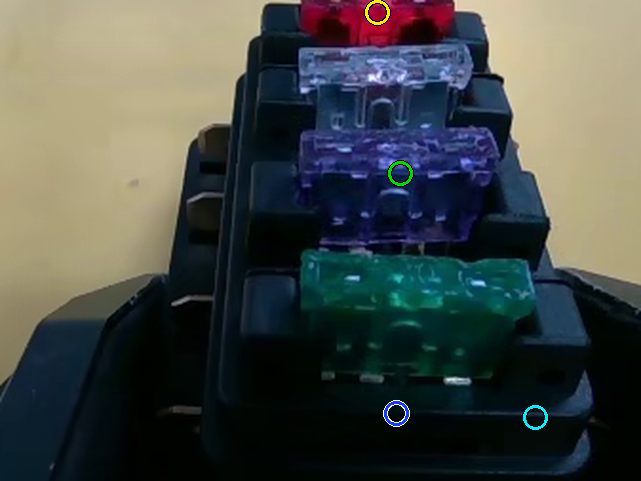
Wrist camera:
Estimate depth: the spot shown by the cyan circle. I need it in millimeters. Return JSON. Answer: {"estimate_mm": 69}
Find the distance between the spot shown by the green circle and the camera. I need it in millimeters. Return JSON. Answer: {"estimate_mm": 75}
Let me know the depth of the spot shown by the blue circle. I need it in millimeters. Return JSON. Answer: {"estimate_mm": 68}
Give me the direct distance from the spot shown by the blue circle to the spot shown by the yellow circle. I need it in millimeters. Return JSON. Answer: {"estimate_mm": 56}
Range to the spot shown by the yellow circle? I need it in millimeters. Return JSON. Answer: {"estimate_mm": 101}
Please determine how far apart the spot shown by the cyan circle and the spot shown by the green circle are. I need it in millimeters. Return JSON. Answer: {"estimate_mm": 26}
